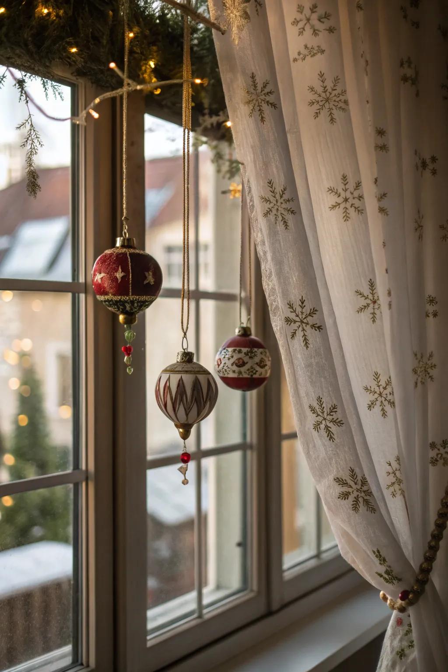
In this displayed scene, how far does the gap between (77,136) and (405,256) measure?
727mm

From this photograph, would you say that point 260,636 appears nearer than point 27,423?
No

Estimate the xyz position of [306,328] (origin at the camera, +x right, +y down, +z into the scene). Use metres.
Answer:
(0.15, -0.01, 1.14)

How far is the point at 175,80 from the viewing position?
3.61ft

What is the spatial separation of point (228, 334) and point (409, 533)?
767 millimetres

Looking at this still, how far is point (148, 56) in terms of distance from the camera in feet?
4.07

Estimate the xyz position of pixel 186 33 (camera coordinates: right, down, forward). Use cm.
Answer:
(-7, -54, 111)

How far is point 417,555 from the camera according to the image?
121 centimetres

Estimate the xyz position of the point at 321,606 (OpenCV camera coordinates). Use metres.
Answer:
(0.30, 0.84, 1.92)

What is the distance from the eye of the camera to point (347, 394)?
1.17 meters

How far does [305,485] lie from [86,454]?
0.99m

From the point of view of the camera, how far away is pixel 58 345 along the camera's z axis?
129 cm

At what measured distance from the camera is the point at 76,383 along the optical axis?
1.31m

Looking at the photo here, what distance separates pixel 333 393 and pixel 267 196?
382mm

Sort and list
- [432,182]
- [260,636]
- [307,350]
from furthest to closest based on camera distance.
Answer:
1. [260,636]
2. [432,182]
3. [307,350]

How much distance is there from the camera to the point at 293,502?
203cm

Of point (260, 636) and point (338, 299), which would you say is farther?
point (260, 636)

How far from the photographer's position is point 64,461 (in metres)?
1.29

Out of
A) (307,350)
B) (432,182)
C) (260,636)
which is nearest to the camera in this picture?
(307,350)

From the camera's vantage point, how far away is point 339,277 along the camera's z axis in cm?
117

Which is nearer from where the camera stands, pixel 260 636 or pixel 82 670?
pixel 82 670

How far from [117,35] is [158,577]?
1.20m

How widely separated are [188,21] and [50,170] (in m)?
0.40
